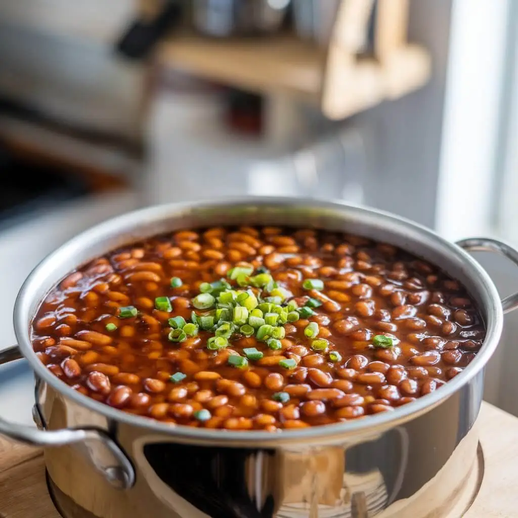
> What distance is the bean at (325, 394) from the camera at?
0.565 m
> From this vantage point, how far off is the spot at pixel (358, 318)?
0.633 m
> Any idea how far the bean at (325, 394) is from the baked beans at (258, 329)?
0.062 m
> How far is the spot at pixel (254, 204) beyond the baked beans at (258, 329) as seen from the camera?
0.100 m
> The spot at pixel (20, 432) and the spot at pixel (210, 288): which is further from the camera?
the spot at pixel (210, 288)
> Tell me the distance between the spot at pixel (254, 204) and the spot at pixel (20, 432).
0.250 m
